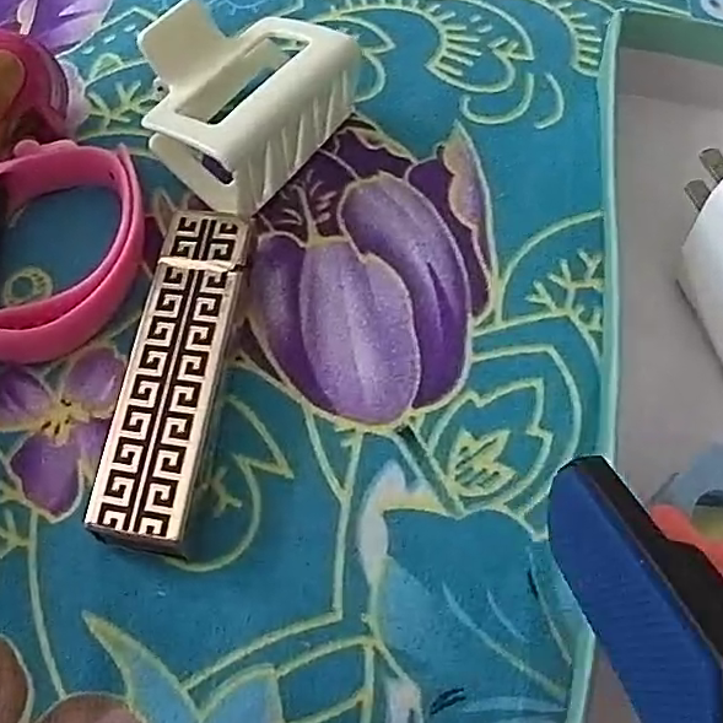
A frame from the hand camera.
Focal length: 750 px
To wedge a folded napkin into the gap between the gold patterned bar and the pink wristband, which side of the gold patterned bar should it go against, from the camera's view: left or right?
Left.
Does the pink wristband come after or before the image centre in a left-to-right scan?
Before.
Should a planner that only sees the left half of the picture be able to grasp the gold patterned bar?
Yes.
